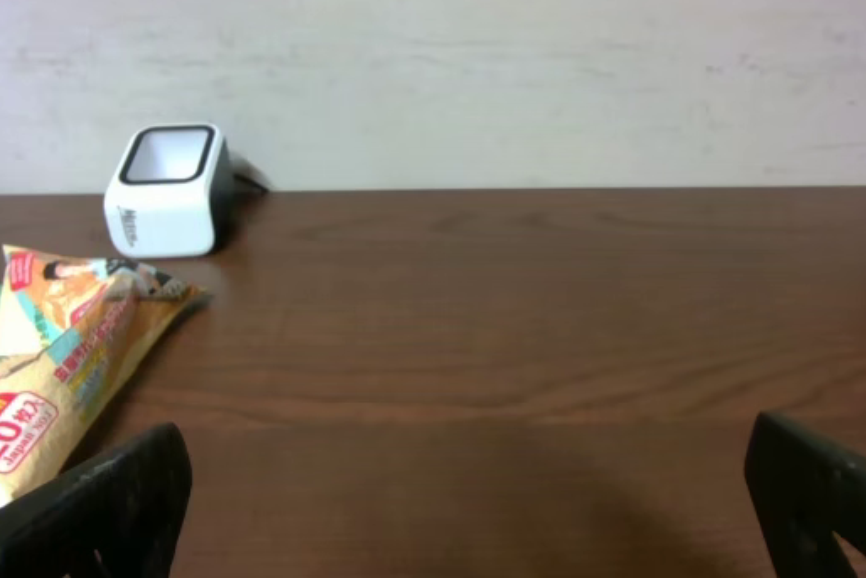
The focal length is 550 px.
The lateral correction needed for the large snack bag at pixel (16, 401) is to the left.
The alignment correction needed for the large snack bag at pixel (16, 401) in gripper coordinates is 8.5 in left and 3.8 in down.
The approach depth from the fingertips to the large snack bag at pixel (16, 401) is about 5.5 in.
